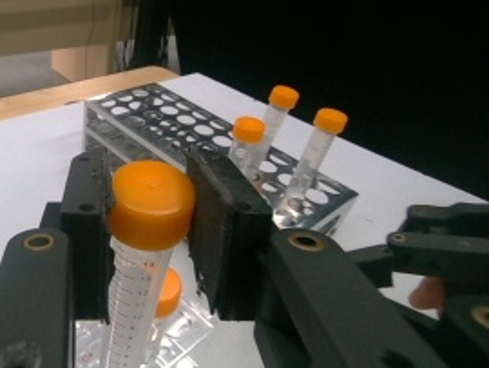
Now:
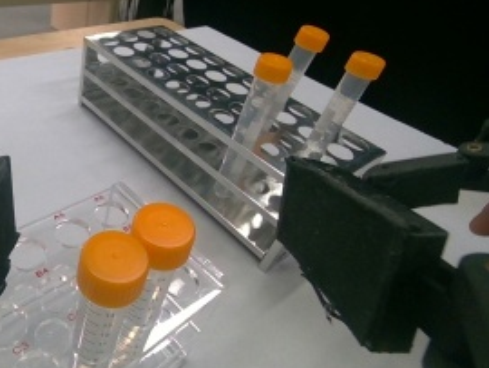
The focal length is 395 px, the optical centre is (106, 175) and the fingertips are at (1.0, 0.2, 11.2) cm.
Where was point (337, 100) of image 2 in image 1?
[310, 150]
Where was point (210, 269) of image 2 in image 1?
[201, 311]
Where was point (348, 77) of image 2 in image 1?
[317, 131]
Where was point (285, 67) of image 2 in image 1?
[258, 130]
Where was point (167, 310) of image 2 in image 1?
[169, 349]
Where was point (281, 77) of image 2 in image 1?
[256, 137]
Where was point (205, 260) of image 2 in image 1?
[196, 304]
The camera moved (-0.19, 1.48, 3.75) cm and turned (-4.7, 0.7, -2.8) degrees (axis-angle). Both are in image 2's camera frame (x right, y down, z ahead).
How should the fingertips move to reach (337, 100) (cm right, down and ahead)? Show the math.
Match in image 1: (310, 150)
Lens distortion: small
Corrected for the turn = (310, 150) rotated by (4.7, -0.7, 2.8) degrees = (307, 127)
Disparity in x = 307 − 337 = -30 px
Pixels from centre = 307 − 106 = 201 px
Depth = (focal length × move right − pixels from centre × move ahead) / disparity = (395 × (-0.19) − 201 × 3.75) / (-30) = (-75.05 − 753.75) / (-30) = -828.8 / (-30) = 27.6 cm
Right of the camera ≈ 16.3 cm
Down from the camera ≈ -5.3 cm
From the fingertips = (right, down, depth) − fingertips = (16.3, -5.3, 27.6) − (1.0, 0.2, 11.2) = (15.3, -5.5, 16.4) cm
Between the fingers? no
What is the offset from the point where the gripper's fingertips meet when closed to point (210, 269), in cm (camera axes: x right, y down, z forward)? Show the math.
Match in image 1: (201, 311)
Lens distortion: small
Corrected for the turn = (201, 311) rotated by (4.7, -0.7, 2.8) degrees = (188, 280)
Disparity in x = 188 − 210 = -22 px
Pixels from centre = 188 − 106 = 82 px
Depth = (focal length × move right − pixels from centre × move ahead) / disparity = (395 × (-0.19) − 82 × 3.75) / (-22) = (-75.05 − 307.5) / (-22) = -382.55 / (-22) = 17.4 cm
Right of the camera = (x − centre x) × depth / focal length = (210 − 106) × 17.4 / 395 = 4.6 cm
Down from the camera = (y − centre y) × depth / focal length = (269 − 175) × 17.4 / 395 = 4.1 cm
From the fingertips = (right, down, depth) − fingertips = (4.6, 4.1, 17.4) − (1.0, 0.2, 11.2) = (3.6, 3.9, 6.2) cm
Between the fingers? no
